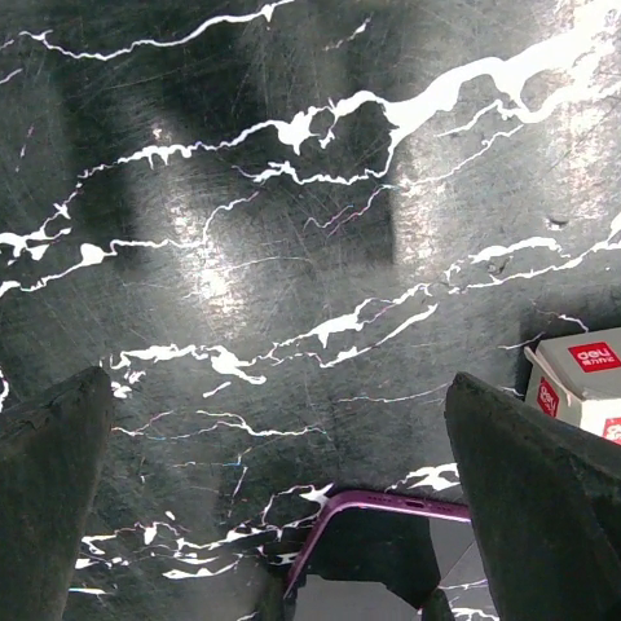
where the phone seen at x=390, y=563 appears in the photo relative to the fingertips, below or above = below
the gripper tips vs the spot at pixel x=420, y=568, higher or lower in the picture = higher
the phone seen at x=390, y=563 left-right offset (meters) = right by 0.051
